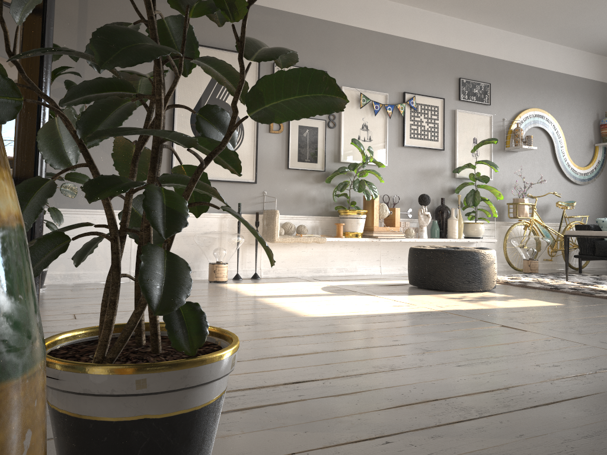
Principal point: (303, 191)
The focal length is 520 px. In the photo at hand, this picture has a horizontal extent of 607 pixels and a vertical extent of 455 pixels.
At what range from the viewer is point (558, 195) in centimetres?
635

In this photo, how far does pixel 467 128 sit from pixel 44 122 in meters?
5.52

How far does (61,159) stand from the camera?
125 cm

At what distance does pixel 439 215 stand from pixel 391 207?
0.57 m

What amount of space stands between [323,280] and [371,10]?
9.72 feet

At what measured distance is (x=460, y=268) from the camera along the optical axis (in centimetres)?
413

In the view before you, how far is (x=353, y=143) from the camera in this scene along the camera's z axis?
197 inches

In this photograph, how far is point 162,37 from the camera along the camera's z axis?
44.9 inches

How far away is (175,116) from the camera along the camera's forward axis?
183 inches

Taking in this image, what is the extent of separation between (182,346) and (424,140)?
5343 mm

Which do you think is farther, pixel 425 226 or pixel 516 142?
pixel 516 142

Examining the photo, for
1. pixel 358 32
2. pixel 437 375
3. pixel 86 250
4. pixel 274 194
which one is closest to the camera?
pixel 86 250

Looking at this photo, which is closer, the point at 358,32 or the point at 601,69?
the point at 358,32

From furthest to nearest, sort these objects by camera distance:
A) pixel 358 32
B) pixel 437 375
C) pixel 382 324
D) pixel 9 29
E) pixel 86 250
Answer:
pixel 358 32
pixel 382 324
pixel 437 375
pixel 9 29
pixel 86 250

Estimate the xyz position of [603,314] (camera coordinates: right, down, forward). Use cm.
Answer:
(185, 76, 323)

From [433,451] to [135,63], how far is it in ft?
3.46

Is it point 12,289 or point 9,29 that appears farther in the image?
point 9,29

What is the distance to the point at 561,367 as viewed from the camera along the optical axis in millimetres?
1958

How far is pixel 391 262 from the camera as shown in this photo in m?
5.65

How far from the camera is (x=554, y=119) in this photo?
689 centimetres

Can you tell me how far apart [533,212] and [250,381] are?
5.49 m

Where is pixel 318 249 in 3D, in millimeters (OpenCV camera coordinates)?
(145, 576, 5252)

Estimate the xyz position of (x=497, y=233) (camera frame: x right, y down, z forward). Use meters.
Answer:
(2.35, 0.50, 6.38)
